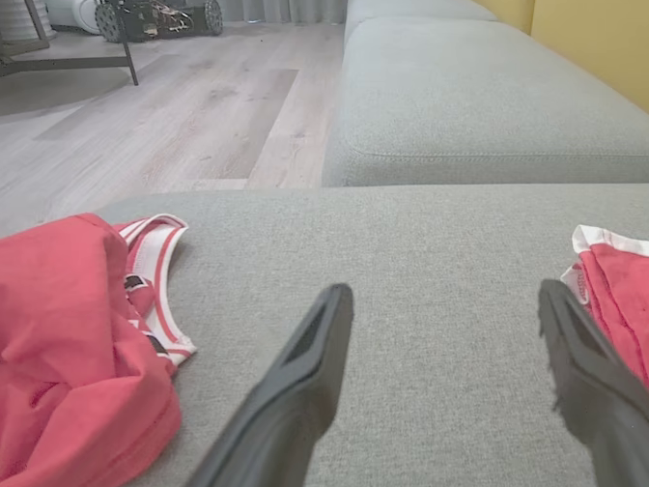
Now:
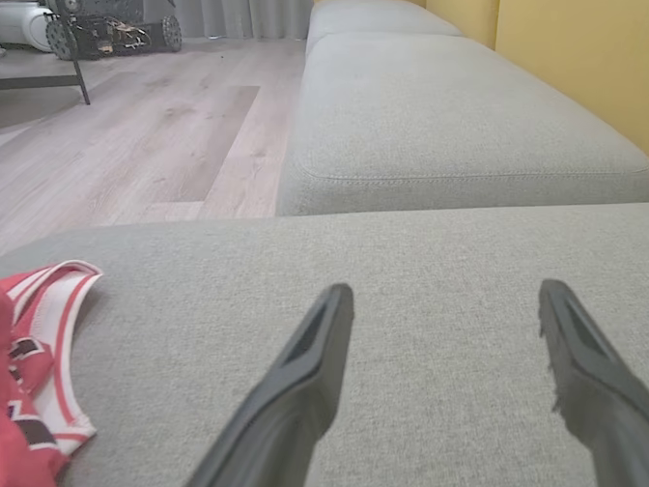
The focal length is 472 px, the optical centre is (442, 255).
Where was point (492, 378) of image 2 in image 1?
[528, 322]
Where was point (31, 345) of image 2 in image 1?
[137, 280]
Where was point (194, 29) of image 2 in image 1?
[234, 13]
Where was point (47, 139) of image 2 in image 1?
[100, 117]
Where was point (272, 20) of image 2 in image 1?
[310, 5]
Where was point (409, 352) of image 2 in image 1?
[455, 298]
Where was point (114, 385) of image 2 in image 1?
[207, 315]
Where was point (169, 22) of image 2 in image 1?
[211, 6]
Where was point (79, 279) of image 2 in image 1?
[169, 230]
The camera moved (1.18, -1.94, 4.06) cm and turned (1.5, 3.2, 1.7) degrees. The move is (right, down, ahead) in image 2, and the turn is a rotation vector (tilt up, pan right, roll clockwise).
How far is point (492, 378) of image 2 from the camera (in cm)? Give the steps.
In image 1: (528, 322)
Lens distortion: small
Corrected for the turn = (528, 322) rotated by (-1.5, -3.2, -1.7) degrees = (503, 332)
Disparity in y = 332 - 378 = -46 px
Pixels from centre = 332 - 255 = 77 px
Depth = (focal length * move down - pixels from centre * move ahead) / disparity = (472 * (-1.94) - 77 * 4.06) / (-46) = (-915.68 - 312.62) / (-46) = -1228.3 / (-46) = 26.7 cm
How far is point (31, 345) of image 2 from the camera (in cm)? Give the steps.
In image 1: (137, 280)
Lens distortion: too large to triangulate
Depth ~ 25.1 cm
